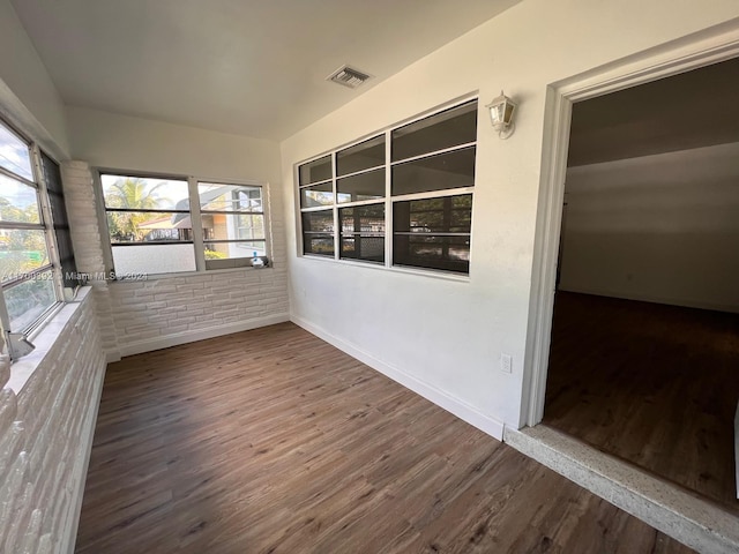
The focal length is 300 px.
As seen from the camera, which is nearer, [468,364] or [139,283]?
[468,364]

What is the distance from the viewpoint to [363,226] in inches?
125

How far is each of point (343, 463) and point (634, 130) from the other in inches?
191

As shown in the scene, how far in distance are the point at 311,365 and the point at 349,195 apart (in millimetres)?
1878

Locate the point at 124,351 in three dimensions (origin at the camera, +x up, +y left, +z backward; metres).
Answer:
(-0.87, 2.88, -3.55)

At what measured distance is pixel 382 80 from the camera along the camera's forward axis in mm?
2582

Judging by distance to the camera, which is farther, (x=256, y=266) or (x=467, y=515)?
(x=256, y=266)

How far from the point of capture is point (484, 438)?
2.11 m

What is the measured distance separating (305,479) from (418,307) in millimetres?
1464

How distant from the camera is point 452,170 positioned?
2244 mm

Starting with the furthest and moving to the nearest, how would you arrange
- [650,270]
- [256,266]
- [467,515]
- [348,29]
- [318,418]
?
[650,270]
[256,266]
[318,418]
[348,29]
[467,515]

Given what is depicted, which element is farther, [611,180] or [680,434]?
[611,180]

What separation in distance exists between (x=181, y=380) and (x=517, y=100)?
360 centimetres

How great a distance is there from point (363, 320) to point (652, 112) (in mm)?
3661

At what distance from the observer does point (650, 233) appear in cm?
538

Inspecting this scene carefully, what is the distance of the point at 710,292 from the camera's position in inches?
193

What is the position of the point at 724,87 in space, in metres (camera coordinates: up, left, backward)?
(1.58, -2.95, -2.52)

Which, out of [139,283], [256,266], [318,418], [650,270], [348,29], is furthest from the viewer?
[650,270]

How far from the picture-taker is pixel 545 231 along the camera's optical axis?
5.89ft

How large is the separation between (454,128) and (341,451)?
2.39 m

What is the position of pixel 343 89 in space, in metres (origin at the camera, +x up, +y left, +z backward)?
(1.69, 0.23, -2.72)

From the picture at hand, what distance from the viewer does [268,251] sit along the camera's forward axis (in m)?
4.52

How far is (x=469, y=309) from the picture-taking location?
2.17m
